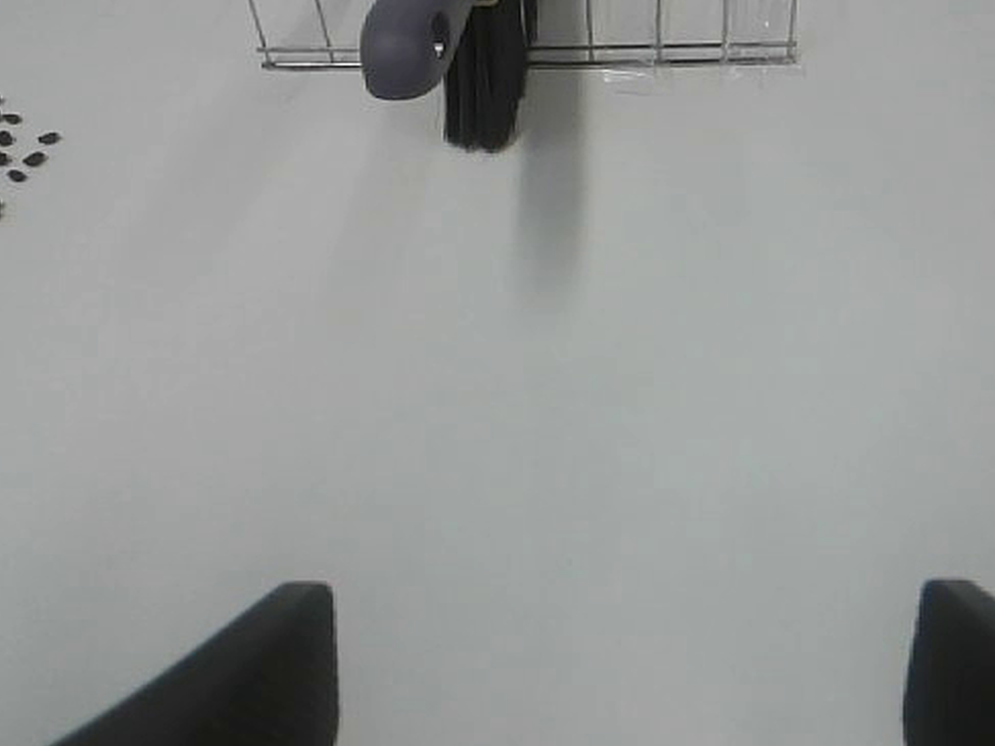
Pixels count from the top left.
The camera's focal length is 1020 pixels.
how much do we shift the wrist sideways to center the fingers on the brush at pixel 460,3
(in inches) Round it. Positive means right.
-2
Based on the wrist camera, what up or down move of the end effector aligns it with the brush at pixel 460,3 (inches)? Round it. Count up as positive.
+3
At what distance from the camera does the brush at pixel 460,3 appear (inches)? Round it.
15
